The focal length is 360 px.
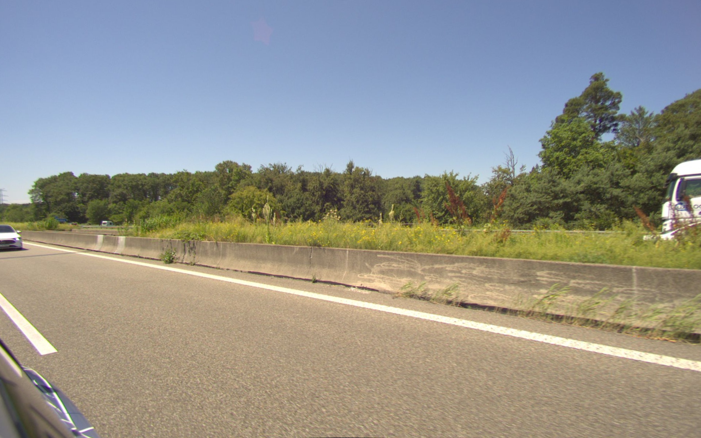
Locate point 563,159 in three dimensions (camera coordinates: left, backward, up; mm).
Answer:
(-25234, -42176, 6520)

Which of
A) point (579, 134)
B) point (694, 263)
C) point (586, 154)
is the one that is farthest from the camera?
point (579, 134)

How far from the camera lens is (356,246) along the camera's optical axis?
8.28m

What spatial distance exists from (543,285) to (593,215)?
3390 cm

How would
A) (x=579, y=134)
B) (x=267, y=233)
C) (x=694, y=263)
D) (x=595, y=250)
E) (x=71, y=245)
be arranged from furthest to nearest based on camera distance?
(x=579, y=134)
(x=71, y=245)
(x=267, y=233)
(x=595, y=250)
(x=694, y=263)

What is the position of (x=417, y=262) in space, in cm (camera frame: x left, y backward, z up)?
(-137, -689, -83)

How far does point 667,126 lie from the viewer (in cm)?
4916

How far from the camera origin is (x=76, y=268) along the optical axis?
1187 cm

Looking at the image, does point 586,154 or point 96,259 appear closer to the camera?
point 96,259

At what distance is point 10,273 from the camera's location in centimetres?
1094

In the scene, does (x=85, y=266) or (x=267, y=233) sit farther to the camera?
(x=85, y=266)

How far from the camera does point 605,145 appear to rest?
4094 centimetres

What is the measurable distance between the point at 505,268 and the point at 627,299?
62.5 inches

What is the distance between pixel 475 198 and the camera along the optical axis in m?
32.8

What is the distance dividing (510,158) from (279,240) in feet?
168

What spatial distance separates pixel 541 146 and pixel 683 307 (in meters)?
48.7

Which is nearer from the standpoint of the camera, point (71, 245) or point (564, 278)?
point (564, 278)

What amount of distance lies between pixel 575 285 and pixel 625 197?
116ft

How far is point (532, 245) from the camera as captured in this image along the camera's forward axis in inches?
242

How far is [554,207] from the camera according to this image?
3963 centimetres

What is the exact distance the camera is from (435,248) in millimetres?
7084

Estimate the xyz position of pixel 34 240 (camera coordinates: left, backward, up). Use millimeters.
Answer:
(25268, -29616, -1807)

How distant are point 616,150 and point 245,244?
149 feet
